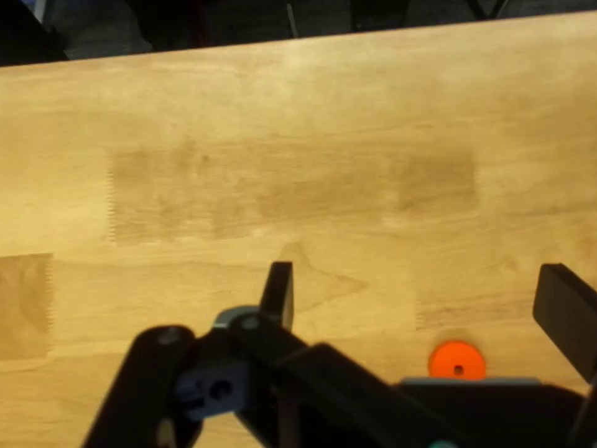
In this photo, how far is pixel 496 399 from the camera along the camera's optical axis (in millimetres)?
89

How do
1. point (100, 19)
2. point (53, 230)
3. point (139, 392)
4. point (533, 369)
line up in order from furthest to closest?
1. point (100, 19)
2. point (53, 230)
3. point (533, 369)
4. point (139, 392)

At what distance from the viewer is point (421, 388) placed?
0.300 ft

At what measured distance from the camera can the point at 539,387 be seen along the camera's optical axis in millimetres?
92

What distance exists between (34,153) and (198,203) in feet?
0.458

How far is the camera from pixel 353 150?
0.330 m

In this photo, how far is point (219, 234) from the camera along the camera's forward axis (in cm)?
33.6

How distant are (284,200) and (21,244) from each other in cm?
20.6

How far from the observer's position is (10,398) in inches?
13.90

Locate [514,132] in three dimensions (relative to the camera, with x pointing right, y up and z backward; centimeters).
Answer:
(15.5, 6.6, -31.8)

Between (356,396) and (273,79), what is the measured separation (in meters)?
0.296

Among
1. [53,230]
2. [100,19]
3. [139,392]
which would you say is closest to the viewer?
[139,392]

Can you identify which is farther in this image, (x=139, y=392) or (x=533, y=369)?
(x=533, y=369)

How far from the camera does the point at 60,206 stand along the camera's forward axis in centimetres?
36.1

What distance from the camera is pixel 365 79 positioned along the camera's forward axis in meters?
0.334

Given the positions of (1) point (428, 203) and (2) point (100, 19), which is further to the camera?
(2) point (100, 19)

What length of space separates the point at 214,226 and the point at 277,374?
25.1 cm

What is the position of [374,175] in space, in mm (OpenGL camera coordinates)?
(55, 35, -327)

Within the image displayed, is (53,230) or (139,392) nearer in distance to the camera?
(139,392)

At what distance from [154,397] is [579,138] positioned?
0.332 m

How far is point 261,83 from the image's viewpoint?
34.3 cm

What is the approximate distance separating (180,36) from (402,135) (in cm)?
70.8

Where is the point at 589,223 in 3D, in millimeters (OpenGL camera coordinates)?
(203, 1, -307)
